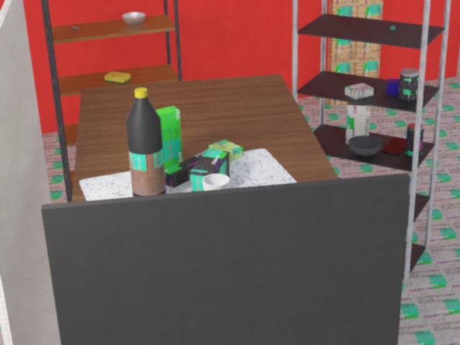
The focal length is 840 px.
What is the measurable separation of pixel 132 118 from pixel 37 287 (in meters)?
0.808

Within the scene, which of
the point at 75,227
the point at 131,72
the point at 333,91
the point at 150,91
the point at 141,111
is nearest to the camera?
the point at 75,227

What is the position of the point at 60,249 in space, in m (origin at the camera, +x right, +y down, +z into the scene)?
(-0.339, 0.153, 1.673)

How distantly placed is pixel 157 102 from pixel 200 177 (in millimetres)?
731

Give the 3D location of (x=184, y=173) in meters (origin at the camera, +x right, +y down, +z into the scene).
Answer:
(-0.124, 0.003, 2.271)

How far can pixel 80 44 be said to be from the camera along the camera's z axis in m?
4.757

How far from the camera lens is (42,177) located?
2945mm

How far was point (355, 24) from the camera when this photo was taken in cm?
329.6

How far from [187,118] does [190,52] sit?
234.0cm

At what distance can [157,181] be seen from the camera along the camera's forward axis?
83.83 inches

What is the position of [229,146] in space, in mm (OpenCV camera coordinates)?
(-1, -74, 2414)

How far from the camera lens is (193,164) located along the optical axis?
7.537 feet

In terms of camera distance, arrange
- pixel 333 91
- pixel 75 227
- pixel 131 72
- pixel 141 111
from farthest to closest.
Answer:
pixel 131 72 > pixel 333 91 > pixel 141 111 > pixel 75 227

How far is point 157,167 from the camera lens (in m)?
2.113

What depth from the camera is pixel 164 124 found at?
7.470 feet

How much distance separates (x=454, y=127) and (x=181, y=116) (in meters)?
2.559

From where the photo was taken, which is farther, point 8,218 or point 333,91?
point 333,91

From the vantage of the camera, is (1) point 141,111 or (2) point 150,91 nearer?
(1) point 141,111

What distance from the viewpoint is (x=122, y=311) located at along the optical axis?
5.765 ft

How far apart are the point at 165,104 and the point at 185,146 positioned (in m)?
0.358

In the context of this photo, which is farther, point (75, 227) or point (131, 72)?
point (131, 72)

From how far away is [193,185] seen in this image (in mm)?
2182

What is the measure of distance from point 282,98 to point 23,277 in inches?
41.75
